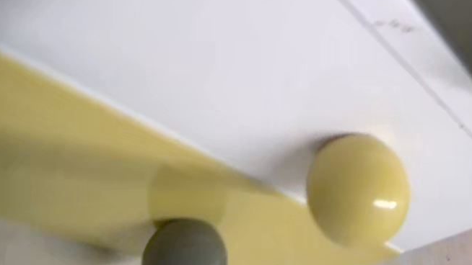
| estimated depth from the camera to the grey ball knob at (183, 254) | 156 mm. |
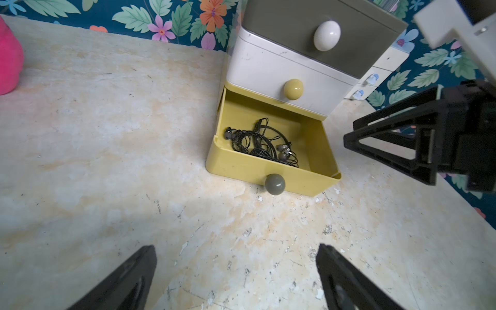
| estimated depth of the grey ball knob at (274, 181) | 238 mm. |
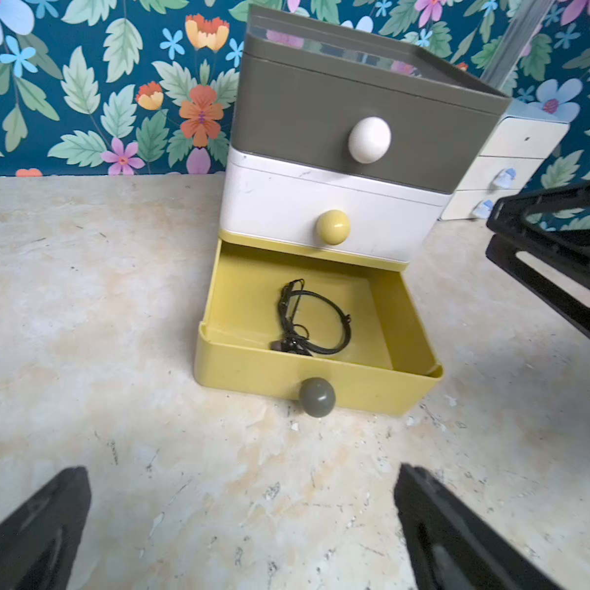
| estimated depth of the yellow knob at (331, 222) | 282 mm. |
